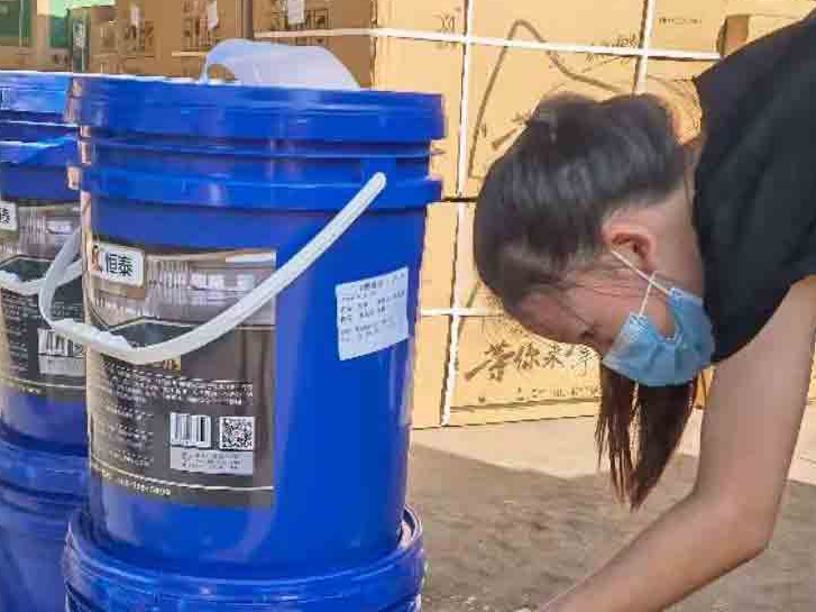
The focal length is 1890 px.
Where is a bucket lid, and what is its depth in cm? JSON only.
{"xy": [254, 111], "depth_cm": 137.6}
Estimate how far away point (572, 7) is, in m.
2.90
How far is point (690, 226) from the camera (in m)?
1.42
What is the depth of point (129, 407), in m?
1.45
